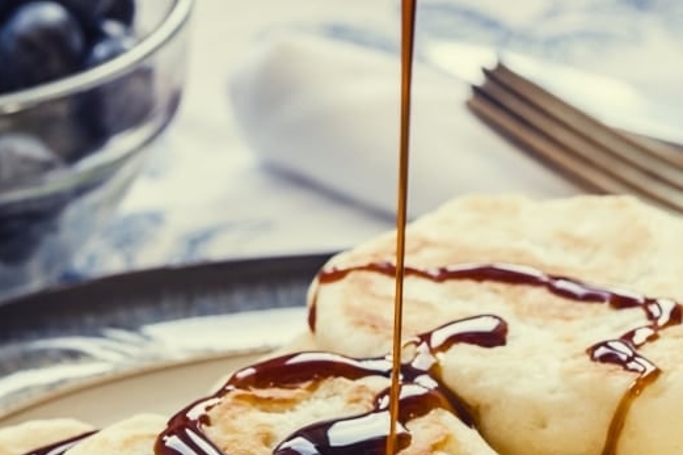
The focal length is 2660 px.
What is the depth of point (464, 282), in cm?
47.0
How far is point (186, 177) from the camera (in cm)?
63.3
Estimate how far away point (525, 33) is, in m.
0.694
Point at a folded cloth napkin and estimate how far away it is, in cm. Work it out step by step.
Pixel: (361, 133)
Edges: (232, 79), (570, 192)
Size in pixels = √((570 − 232)² + (192 − 79)²) = 356 px
Real size ≈ 8.2 cm
Depth = focal length × real size ÷ size in pixels = 2660 × 8.2 ÷ 356 = 61.3 cm
